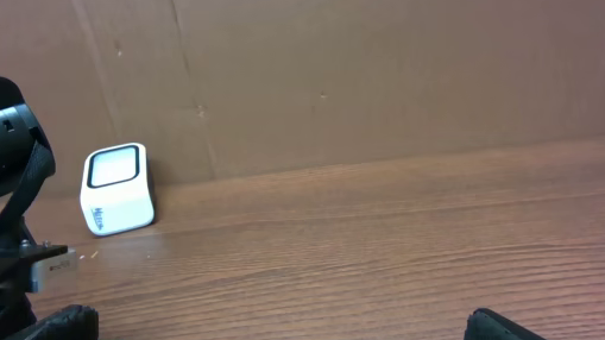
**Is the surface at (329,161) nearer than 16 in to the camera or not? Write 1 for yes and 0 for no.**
0

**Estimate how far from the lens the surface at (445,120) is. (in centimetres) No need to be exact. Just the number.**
61

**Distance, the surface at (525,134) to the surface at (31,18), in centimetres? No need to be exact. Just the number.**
77

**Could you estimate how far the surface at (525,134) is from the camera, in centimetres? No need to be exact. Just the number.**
62

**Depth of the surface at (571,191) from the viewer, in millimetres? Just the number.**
479

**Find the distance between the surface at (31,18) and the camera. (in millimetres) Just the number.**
548

